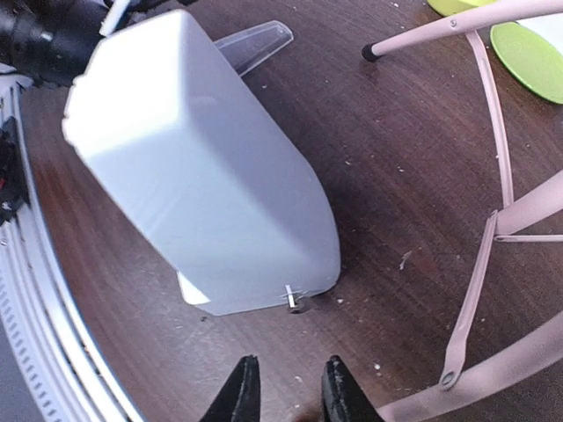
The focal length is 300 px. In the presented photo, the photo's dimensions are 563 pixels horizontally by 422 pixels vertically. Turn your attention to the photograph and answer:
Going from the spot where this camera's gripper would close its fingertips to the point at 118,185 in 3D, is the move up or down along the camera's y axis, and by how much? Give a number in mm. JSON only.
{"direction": "up", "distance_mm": 60}

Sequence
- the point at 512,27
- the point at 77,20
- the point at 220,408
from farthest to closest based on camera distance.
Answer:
the point at 512,27, the point at 77,20, the point at 220,408

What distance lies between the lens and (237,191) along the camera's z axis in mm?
69

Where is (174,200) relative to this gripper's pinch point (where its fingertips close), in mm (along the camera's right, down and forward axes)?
(-28, -56, -25)

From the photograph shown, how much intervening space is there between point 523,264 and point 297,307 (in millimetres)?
212

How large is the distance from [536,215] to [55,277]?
1.360 feet

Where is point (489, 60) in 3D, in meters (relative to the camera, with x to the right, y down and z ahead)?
(0.261, -0.191, 0.288)

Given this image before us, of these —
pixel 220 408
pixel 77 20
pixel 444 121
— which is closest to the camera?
pixel 220 408

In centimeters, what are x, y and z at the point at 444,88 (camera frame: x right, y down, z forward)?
(17.3, -13.2, 27.6)

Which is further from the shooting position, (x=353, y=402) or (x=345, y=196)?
(x=345, y=196)

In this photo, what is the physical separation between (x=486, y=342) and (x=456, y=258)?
0.259ft

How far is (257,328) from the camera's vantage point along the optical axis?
219 mm

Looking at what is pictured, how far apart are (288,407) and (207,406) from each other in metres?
0.067

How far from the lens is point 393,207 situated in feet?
0.787

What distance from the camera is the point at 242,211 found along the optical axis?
77 millimetres

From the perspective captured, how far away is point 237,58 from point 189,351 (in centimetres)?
30.4

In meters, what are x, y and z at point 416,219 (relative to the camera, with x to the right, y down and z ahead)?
(0.110, 0.009, 0.235)

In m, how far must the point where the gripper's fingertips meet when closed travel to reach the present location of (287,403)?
0.142

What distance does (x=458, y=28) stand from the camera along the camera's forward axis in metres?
0.145

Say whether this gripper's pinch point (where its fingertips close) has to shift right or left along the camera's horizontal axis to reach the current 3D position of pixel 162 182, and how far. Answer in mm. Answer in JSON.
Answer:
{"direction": "left", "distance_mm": 28}

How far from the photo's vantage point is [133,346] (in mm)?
219

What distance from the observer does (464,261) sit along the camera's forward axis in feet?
0.719

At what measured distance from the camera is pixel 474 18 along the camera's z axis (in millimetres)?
128

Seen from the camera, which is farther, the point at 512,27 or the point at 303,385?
the point at 512,27

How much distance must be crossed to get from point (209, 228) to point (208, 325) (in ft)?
0.558

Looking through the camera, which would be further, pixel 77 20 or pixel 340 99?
pixel 340 99

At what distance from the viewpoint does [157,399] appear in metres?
0.203
